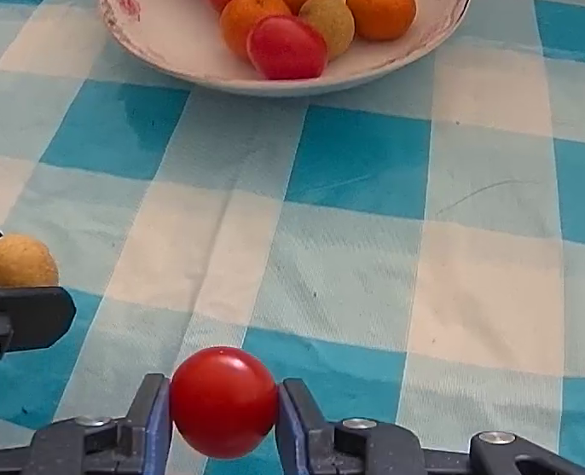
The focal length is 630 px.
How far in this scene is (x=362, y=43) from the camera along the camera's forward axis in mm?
294

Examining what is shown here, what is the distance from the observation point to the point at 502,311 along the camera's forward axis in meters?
0.218

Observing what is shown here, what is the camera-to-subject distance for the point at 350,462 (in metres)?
0.099

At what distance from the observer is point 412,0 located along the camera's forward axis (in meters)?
0.283

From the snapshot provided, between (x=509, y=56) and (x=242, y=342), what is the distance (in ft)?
0.645

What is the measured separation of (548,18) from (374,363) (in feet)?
0.737

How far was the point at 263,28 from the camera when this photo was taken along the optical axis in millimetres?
250

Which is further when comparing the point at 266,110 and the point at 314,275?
the point at 266,110

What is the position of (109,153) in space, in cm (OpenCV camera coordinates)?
(-7.9, -3.7, 26.8)

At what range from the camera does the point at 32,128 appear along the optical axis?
0.276 m

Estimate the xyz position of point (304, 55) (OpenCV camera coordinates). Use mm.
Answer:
(6, -74, 253)

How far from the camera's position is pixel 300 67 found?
0.254 m

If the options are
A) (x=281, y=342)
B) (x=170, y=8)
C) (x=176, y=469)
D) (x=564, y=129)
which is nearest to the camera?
(x=176, y=469)

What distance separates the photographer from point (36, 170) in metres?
0.262

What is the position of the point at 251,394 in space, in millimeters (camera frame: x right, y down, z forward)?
(-8, 33, 133)

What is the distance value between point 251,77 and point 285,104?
0.064ft

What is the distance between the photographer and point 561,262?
22.9 centimetres

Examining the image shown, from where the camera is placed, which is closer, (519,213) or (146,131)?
(519,213)

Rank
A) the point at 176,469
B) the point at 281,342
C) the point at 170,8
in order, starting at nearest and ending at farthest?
the point at 176,469 → the point at 281,342 → the point at 170,8

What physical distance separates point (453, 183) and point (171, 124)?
125 millimetres

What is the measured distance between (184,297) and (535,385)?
12.8 cm

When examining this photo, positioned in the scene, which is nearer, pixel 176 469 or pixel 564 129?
pixel 176 469

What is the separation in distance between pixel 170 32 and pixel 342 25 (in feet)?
0.285
